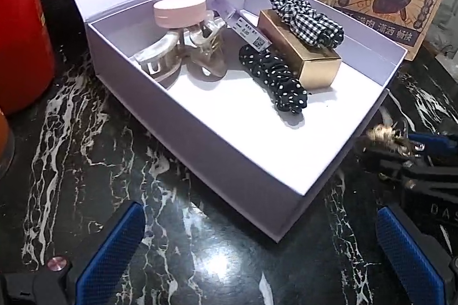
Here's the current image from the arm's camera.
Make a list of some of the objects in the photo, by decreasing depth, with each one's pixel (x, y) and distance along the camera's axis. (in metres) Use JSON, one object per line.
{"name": "gold box", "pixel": [318, 68], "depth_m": 0.248}
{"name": "black patterned scrunchie", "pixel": [288, 94], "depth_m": 0.230}

